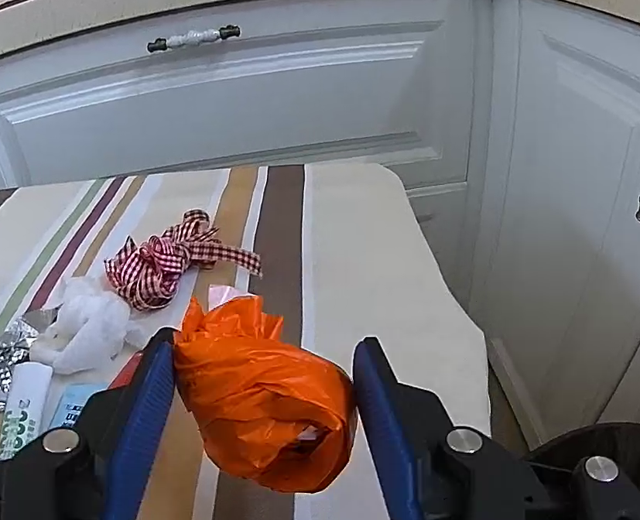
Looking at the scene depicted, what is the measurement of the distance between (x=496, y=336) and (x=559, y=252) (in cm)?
27.7

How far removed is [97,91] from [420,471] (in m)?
0.638

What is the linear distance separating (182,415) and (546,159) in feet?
1.797

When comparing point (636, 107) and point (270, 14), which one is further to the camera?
point (270, 14)

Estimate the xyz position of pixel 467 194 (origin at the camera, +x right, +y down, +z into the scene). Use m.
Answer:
(0.248, -0.106, 0.764)

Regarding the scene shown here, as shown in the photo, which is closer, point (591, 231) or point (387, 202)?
point (387, 202)

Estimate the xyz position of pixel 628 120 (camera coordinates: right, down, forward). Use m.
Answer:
(0.313, -0.131, 0.388)

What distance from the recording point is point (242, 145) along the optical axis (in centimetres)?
64.8

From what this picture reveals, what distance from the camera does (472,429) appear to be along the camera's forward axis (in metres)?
0.083

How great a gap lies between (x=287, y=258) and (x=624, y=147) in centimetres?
37.0

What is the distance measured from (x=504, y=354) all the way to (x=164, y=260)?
0.692 metres

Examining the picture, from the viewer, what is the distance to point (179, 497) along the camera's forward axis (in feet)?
0.530

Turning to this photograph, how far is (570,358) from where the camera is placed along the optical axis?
56.9 cm

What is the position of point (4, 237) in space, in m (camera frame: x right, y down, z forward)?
(-0.255, -0.015, 0.327)

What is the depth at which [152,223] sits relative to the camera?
0.328 meters

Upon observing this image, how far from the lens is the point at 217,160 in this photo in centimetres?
65.3

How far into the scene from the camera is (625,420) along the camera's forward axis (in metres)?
0.448

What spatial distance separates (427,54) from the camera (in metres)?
0.614

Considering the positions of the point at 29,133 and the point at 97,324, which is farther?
the point at 29,133

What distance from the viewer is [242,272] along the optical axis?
0.273 meters

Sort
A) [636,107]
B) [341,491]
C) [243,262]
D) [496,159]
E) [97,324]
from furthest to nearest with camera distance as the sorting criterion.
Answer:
[496,159] → [636,107] → [243,262] → [97,324] → [341,491]

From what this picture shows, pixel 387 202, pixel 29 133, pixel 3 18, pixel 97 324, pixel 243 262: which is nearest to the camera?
pixel 97 324

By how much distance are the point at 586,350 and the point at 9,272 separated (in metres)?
0.617
